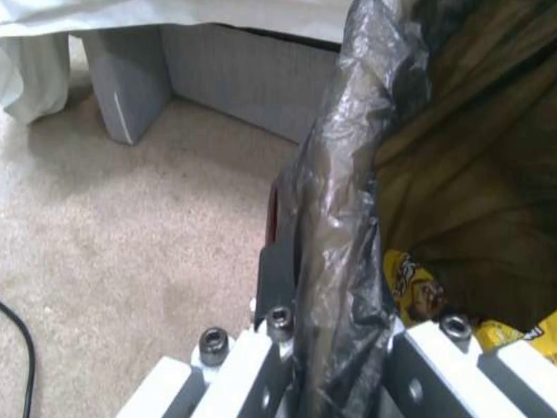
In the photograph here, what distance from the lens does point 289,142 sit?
2.225 ft

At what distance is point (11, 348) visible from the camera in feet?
1.369

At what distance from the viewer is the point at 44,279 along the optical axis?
1.549 feet

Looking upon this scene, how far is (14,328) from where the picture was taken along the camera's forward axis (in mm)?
430

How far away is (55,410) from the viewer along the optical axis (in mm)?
385

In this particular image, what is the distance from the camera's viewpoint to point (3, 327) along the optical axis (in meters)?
0.430

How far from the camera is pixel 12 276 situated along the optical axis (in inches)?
18.46

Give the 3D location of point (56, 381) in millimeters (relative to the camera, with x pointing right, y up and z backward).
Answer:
(-267, -155, -402)

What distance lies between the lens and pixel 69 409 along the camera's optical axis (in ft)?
1.268

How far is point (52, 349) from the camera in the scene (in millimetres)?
422
